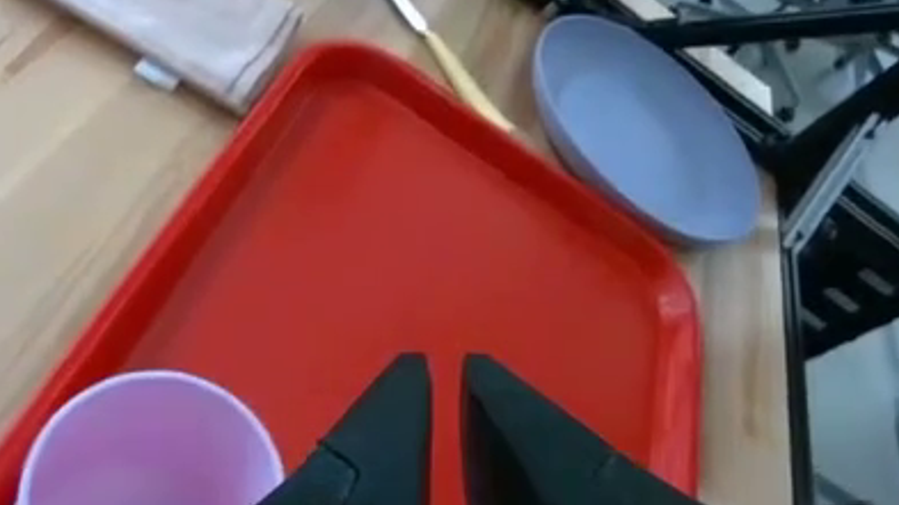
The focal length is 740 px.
gripper to the red tray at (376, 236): go left or go right? Left, no doubt.
how far forward must the claw go to be level with the red tray
I need it in m. 0.354 meters.
